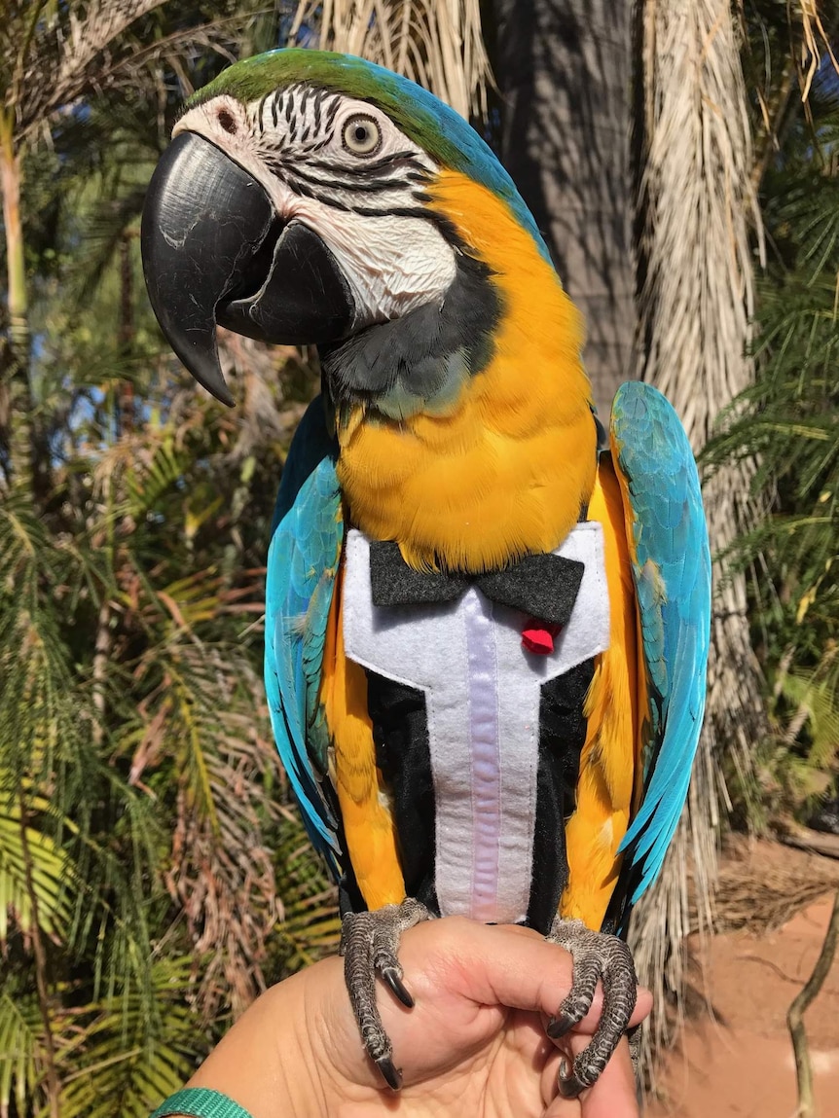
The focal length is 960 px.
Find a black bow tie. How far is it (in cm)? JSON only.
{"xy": [502, 587], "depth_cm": 30.4}
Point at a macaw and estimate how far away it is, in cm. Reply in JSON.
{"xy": [440, 526], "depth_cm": 29.9}
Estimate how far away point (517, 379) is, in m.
0.291
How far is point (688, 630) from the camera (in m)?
0.345
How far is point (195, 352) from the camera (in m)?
0.297
